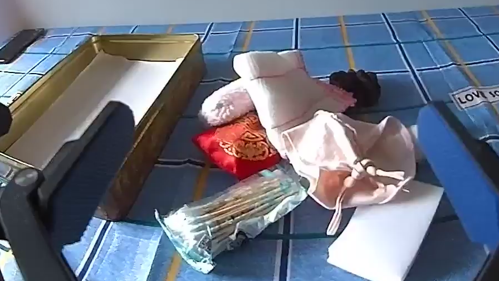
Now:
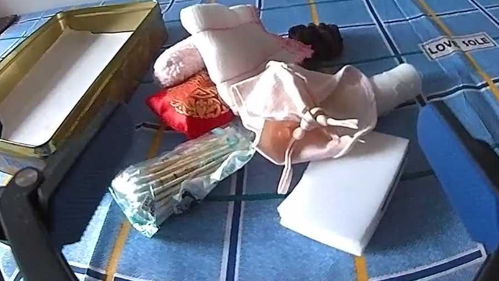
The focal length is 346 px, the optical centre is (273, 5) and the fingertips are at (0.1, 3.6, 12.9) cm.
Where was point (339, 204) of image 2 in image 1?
[380, 244]
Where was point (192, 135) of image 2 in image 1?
[241, 176]
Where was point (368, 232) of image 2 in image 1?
[405, 268]
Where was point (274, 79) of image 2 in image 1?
[324, 129]
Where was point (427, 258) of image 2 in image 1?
out of view
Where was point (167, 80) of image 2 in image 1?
[215, 120]
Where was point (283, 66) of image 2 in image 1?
[333, 116]
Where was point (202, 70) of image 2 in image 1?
[250, 112]
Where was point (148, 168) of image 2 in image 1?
[203, 208]
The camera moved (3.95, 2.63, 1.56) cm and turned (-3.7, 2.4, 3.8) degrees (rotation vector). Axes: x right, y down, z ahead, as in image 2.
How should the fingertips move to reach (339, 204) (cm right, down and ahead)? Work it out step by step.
Match in image 1: (380, 244)
Lens distortion: too large to triangulate
Depth: about 20.4 cm
Right of the camera: about 4.5 cm
Down from the camera: about 13.5 cm
From the fingertips = (right, down, depth) - fingertips = (4.5, 13.5, 20.4) - (0.1, 3.6, 12.9) = (4.4, 9.9, 7.5) cm
Between the fingers? no
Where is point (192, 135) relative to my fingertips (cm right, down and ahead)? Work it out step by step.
Match in image 1: (241, 176)
Lens distortion: too large to triangulate
Depth: about 29.2 cm
Right of the camera: about -7.3 cm
Down from the camera: about 11.8 cm
From the fingertips = (right, down, depth) - fingertips = (-7.3, 11.8, 29.2) - (0.1, 3.6, 12.9) = (-7.4, 8.2, 16.3) cm
Between the fingers? no
